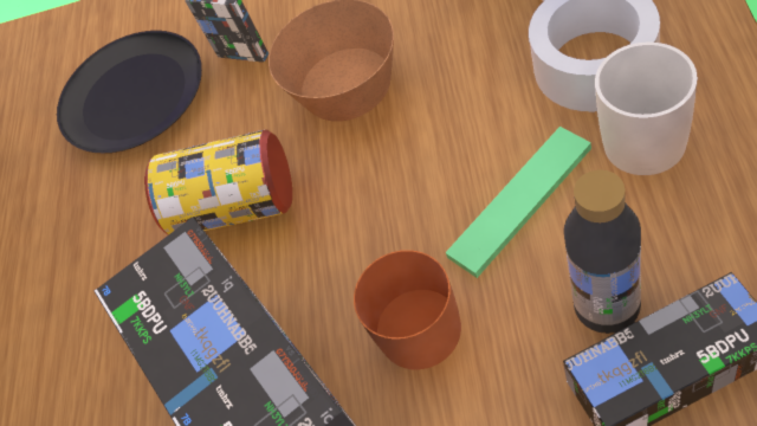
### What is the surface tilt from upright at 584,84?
0 degrees

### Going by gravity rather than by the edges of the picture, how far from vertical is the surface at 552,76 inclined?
0 degrees

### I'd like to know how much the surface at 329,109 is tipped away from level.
73 degrees

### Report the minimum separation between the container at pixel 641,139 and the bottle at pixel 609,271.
89 mm

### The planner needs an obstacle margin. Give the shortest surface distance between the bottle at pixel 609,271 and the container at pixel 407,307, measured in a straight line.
83 mm

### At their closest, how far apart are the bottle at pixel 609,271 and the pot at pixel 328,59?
249 mm

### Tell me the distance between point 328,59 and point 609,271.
402 mm

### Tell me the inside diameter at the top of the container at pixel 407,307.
69 mm

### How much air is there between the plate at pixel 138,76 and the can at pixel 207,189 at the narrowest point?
65 mm

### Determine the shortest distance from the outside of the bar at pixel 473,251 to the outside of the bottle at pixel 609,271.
69 mm

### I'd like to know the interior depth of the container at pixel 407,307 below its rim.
58 mm

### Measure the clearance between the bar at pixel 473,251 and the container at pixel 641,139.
9 mm

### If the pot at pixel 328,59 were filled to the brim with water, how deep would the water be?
50 mm

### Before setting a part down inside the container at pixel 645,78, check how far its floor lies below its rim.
77 mm

